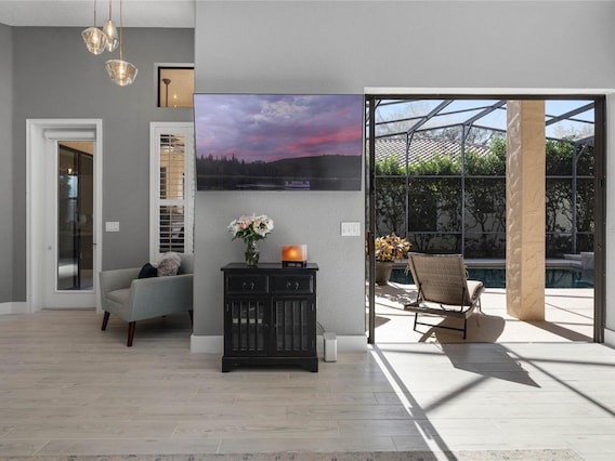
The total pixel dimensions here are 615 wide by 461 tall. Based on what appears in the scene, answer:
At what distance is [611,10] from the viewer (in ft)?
12.3

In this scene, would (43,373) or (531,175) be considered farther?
(531,175)

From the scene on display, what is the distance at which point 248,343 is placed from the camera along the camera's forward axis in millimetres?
3265

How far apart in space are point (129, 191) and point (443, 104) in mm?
5550

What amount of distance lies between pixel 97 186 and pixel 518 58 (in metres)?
4.83

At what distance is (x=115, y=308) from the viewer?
160 inches

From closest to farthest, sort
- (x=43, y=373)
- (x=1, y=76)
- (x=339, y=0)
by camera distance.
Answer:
(x=43, y=373)
(x=339, y=0)
(x=1, y=76)

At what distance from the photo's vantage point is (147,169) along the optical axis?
4.99 meters

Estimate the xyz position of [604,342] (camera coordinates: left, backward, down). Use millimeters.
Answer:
(-2854, -3937, 1076)

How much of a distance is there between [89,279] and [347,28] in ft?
14.5

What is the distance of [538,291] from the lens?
4.95 meters

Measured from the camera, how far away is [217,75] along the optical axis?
3649 millimetres

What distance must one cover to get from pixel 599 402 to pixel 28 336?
495 centimetres

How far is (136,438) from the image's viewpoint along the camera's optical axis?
2218mm

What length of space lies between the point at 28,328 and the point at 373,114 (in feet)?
14.0

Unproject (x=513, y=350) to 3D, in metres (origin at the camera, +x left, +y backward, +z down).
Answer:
(-1.90, -3.77, 1.10)

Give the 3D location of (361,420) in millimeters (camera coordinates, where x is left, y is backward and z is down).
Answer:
(-321, -2436, 1138)

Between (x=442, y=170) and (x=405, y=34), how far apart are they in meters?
6.87

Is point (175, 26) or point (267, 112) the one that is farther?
point (175, 26)

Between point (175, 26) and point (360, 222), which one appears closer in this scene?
point (360, 222)

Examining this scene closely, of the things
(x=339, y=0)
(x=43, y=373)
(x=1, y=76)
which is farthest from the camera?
(x=1, y=76)

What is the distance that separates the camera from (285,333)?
3273mm

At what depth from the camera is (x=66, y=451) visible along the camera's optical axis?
2097 millimetres
